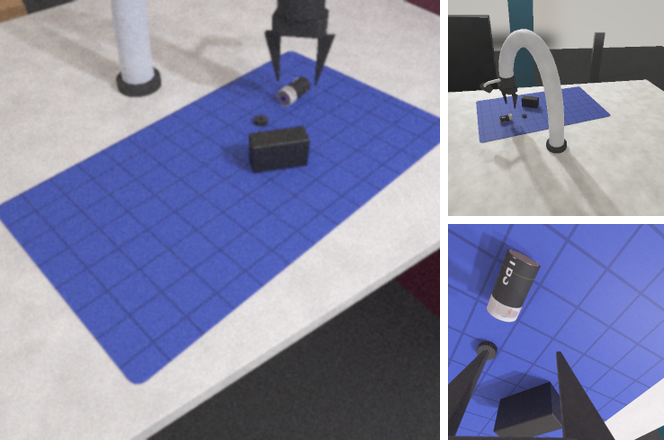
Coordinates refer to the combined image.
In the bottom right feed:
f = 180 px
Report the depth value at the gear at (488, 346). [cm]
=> The gear at (488, 346) is at a depth of 21.9 centimetres.
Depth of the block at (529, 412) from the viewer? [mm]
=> Measured from the camera, the block at (529, 412) is 242 millimetres away.
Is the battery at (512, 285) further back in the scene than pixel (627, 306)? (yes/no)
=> no
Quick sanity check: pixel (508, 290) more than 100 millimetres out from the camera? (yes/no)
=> yes
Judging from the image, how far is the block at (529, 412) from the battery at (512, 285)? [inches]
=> distance from the block at (529, 412) to the battery at (512, 285) is roughly 6.8 inches
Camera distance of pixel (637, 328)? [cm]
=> Pixel (637, 328) appears at a camera distance of 23.4 centimetres.
